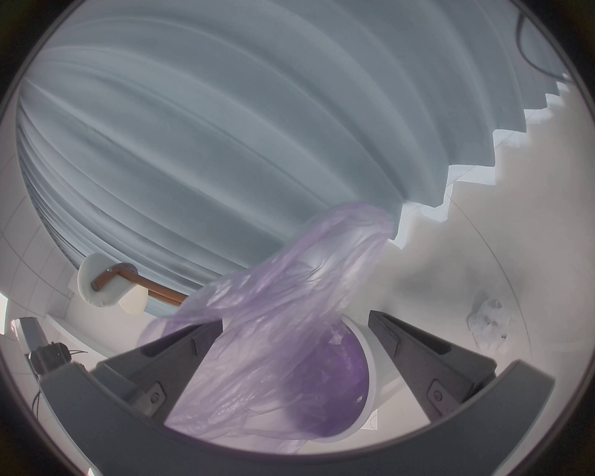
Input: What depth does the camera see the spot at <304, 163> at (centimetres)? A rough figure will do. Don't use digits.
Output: thirty centimetres
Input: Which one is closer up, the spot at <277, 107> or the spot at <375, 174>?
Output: the spot at <277, 107>
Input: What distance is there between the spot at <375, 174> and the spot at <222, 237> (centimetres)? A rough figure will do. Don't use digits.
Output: forty-eight centimetres
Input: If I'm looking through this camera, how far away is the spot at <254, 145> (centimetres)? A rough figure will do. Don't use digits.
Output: thirty-two centimetres
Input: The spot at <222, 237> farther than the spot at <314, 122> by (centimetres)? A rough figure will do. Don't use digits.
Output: twenty-three centimetres
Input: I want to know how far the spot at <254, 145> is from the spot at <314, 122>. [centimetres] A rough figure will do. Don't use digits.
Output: fourteen centimetres
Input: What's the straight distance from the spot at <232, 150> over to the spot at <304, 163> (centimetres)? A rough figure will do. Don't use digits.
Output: nineteen centimetres
